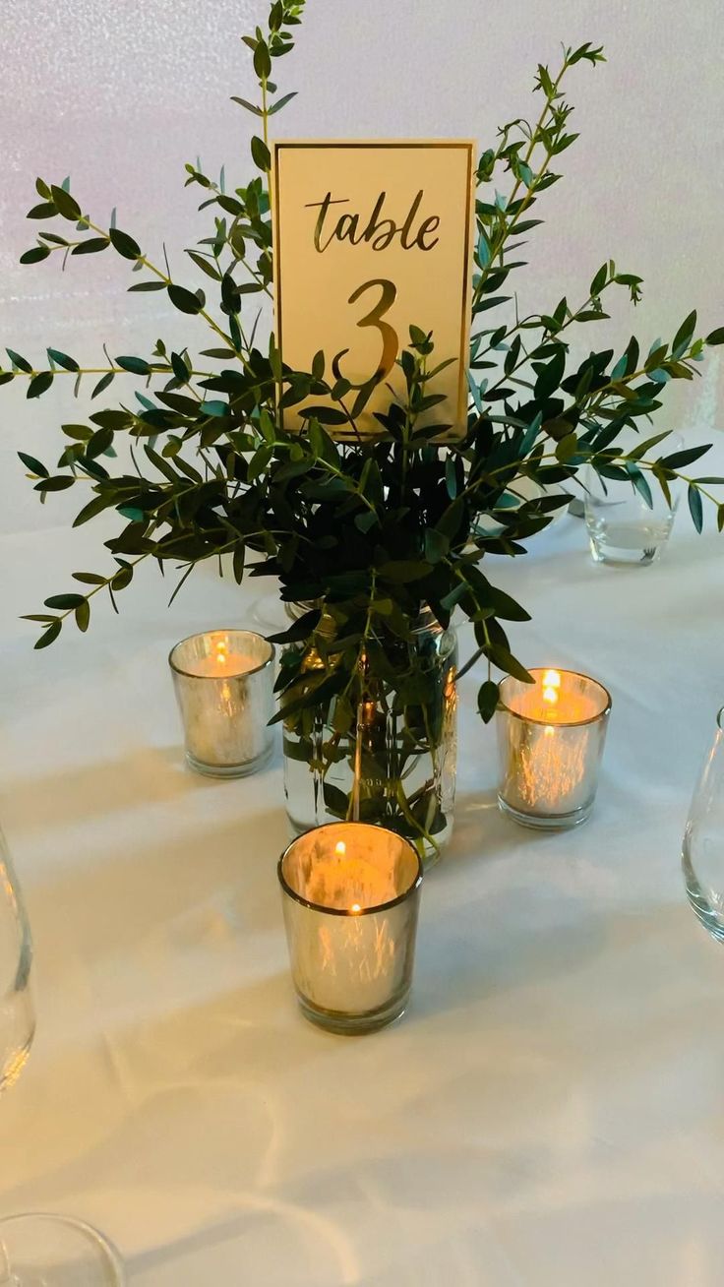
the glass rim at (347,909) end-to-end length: 0.066 meters
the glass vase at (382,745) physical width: 0.114 meters
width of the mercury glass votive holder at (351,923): 0.063 meters
